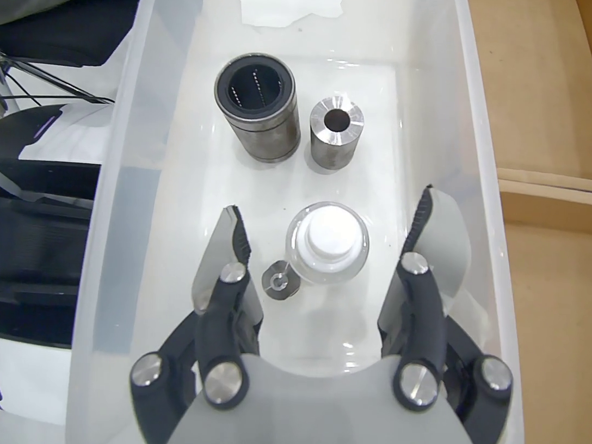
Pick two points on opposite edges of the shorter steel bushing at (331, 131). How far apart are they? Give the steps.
Actual size ≈ 3.6 cm
Edges: (310, 132), (362, 131)
Size in pixels = sqrt((362 - 310)^2 + (132 - 131)^2) = 52 px
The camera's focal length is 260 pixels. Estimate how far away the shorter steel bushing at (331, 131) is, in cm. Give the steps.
Distance from the camera = focal length * actual size / size in pixels = 260 * 3.6 / 52 = 18.0 cm
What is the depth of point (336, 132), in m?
0.18
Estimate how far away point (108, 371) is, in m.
0.12
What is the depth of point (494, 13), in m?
0.27
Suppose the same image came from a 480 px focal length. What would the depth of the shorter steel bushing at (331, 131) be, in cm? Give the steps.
Distance from the camera = focal length * actual size / size in pixels = 480 * 3.6 / 52 = 33.2 cm
